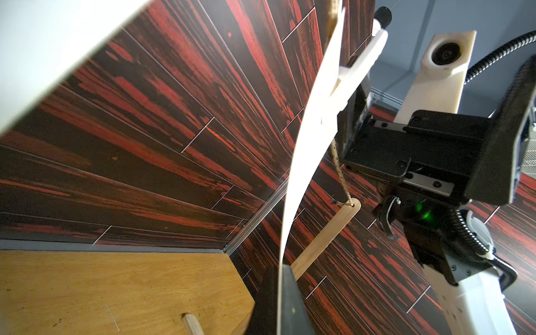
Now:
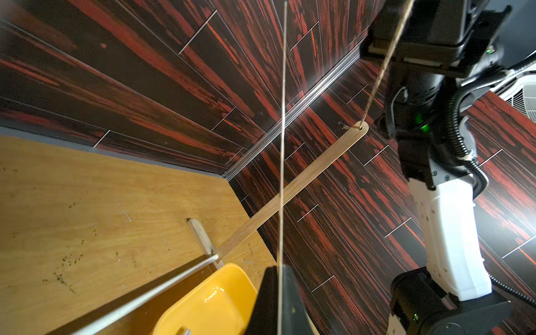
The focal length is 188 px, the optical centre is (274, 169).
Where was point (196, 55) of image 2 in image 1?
[197, 151]
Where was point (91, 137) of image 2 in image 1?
[92, 235]
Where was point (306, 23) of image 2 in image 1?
[293, 111]
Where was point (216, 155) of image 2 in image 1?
[216, 230]
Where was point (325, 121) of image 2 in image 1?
[322, 186]
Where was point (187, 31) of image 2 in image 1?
[188, 136]
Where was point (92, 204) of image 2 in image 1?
[80, 316]
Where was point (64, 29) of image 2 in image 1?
[83, 153]
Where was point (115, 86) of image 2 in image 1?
[121, 187]
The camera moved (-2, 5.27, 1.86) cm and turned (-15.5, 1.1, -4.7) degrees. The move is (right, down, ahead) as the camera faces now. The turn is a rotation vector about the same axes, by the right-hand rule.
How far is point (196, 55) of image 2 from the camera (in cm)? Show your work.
In image 1: (197, 151)
Lens distortion: small, but non-square pixels can throw off triangulation
Depth by eye ≈ 39.9 cm
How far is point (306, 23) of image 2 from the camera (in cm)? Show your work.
In image 1: (293, 111)
Lens distortion: small, but non-square pixels can throw off triangulation
Depth by eye ≈ 50.9 cm
